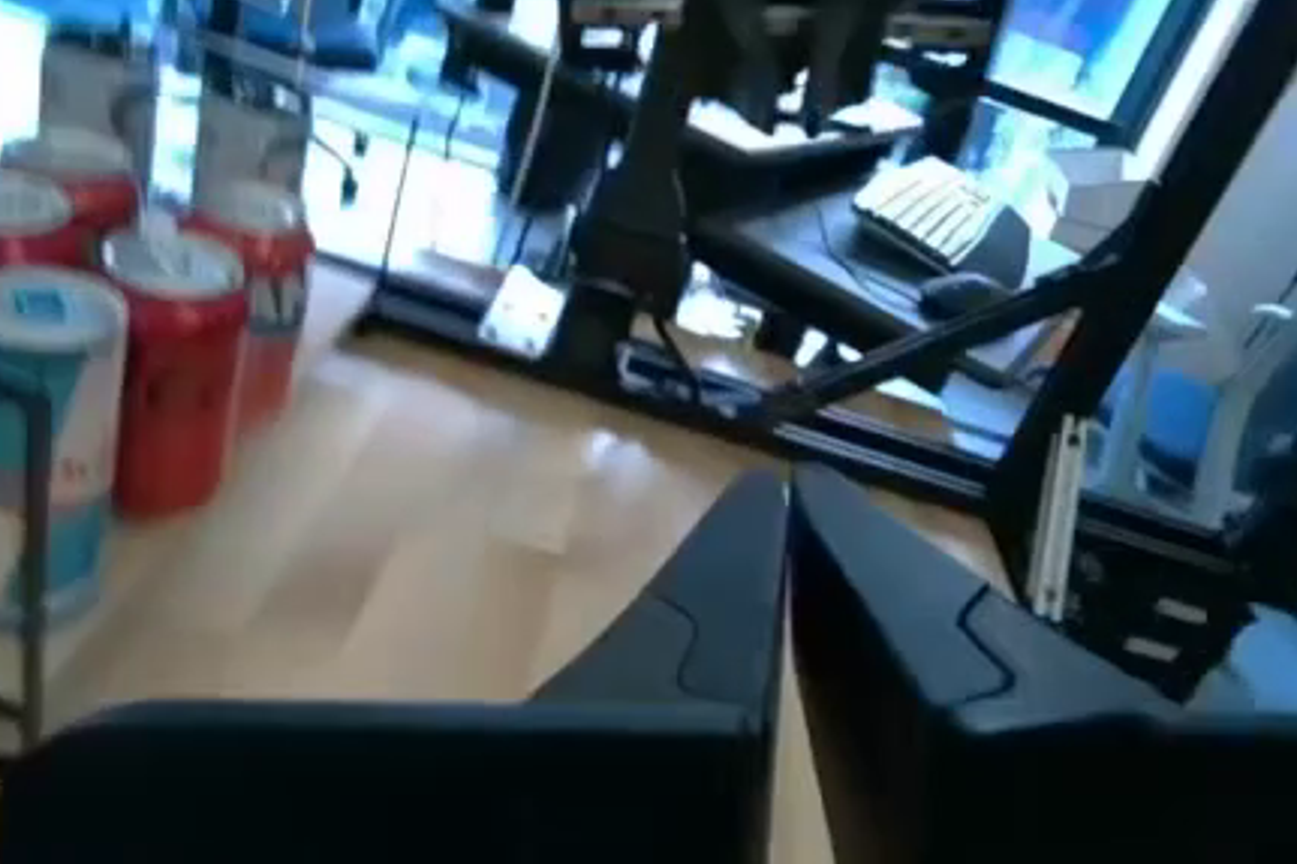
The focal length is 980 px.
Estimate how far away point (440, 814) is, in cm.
3.5
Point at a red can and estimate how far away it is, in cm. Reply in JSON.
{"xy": [173, 269], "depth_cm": 40.7}
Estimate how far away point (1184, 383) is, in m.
2.20
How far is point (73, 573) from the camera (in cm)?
37.4
